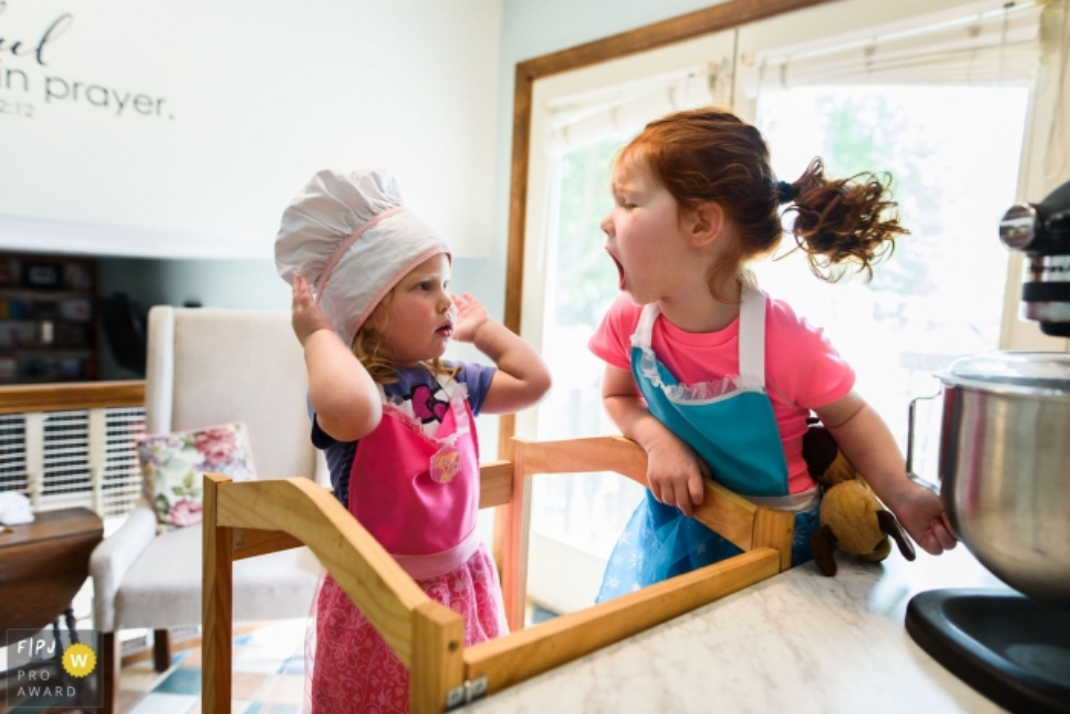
closest to cam between the floral throw pillow and the teal apron @ (720, 445)?
the teal apron
Set the gripper width for the white chef hat @ (352, 243): how wide is it?
0.222m
Okay, the blue skirt versus the stuffed animal toy: which one's closer to the camera?
the stuffed animal toy
Before I do anything, I need to know how wide the pink t-shirt is.
0.315m
In the actual world, the blue skirt @ (677, 548) is how far from the pink t-shirt @ (720, 357)?
0.253m
